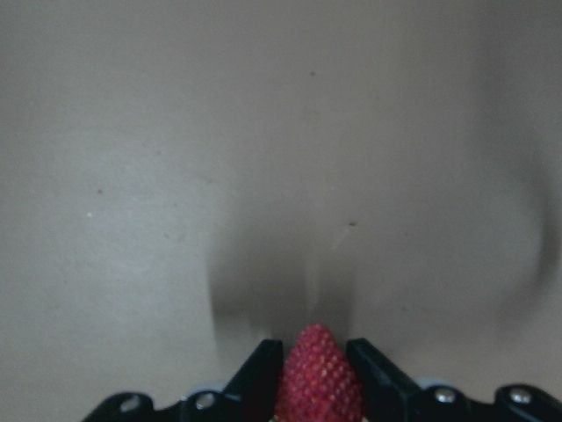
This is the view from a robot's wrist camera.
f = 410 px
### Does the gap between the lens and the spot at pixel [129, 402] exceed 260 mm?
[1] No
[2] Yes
[1]

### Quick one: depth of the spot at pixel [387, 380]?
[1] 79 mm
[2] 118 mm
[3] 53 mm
[2]

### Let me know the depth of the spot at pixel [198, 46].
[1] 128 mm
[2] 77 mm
[1]

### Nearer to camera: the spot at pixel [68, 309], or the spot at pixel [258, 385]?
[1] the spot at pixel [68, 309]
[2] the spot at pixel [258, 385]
[2]

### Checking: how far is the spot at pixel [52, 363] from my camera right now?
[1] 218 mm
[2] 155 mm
[2]

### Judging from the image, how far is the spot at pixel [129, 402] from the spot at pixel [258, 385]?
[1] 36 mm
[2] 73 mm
[1]

